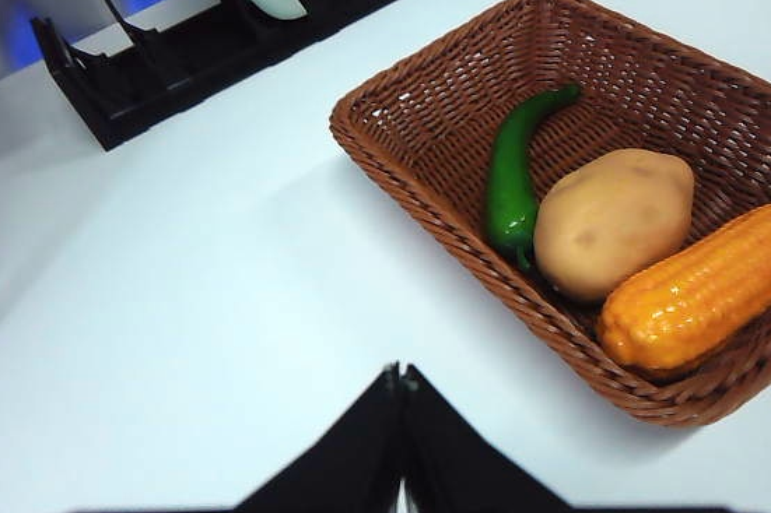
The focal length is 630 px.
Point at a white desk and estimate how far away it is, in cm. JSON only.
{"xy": [196, 285], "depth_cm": 43.2}
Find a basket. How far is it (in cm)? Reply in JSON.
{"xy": [426, 111], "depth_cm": 43.9}
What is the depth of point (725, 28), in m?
0.484
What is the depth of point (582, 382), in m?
0.329
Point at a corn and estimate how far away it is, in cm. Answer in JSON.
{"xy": [715, 288], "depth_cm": 27.9}
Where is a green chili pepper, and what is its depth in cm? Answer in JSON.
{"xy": [515, 174], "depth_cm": 37.2}
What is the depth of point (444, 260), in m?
0.401
